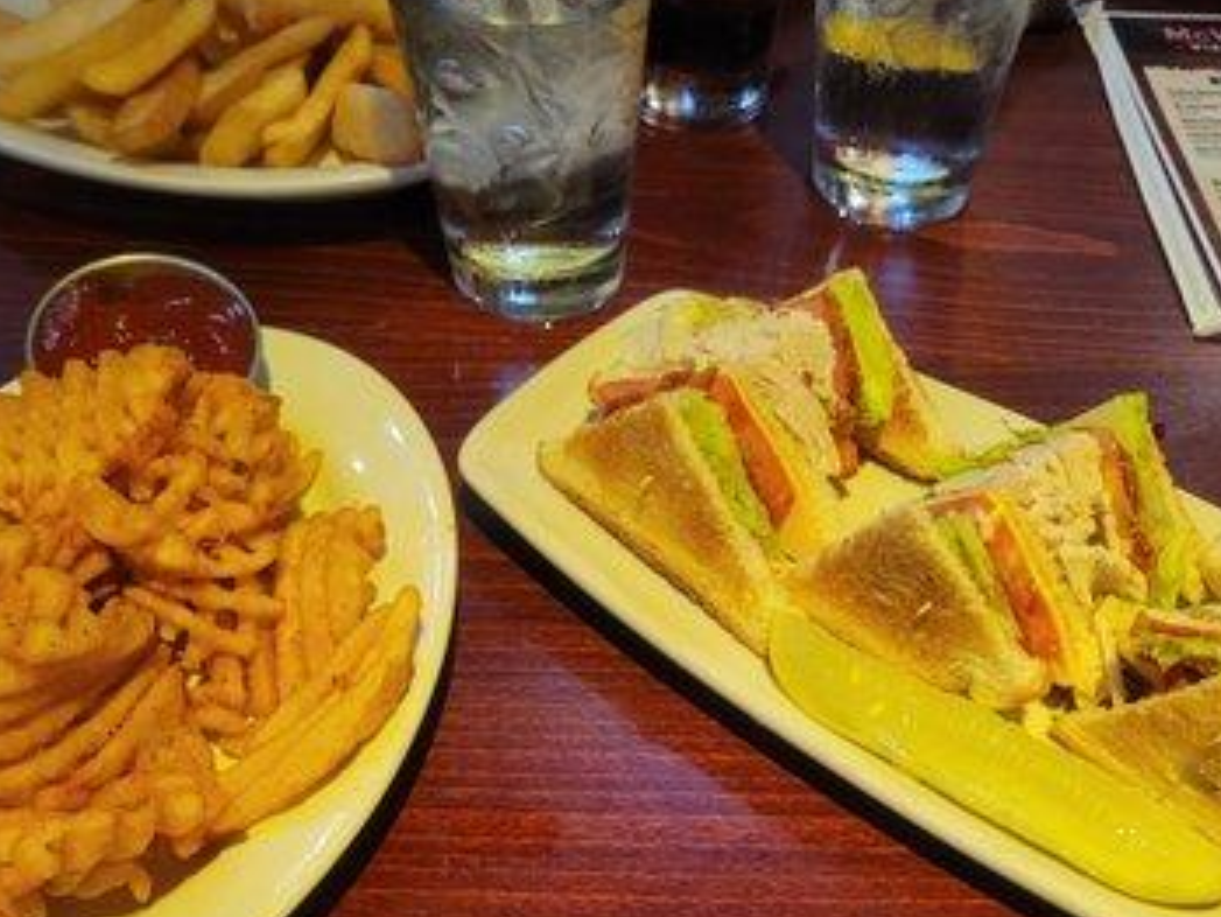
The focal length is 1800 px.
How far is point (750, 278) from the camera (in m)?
0.56
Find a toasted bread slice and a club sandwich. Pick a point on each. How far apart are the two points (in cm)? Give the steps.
Toasted bread slice: at (1219, 778), depth ≈ 38.9 cm
Club sandwich: at (956, 600), depth ≈ 41.4 cm
Difference in the image plane ≈ 6.7 cm
Depth difference = 41.4 - 38.9 = 2.5 cm
Distance = √(difference in the image plane² + depth difference²) = √(6.7² + 2.5²) = 7.2 cm
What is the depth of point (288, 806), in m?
0.38
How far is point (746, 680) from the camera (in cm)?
41.8
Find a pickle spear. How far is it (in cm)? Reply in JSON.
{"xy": [1002, 771], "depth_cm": 39.6}
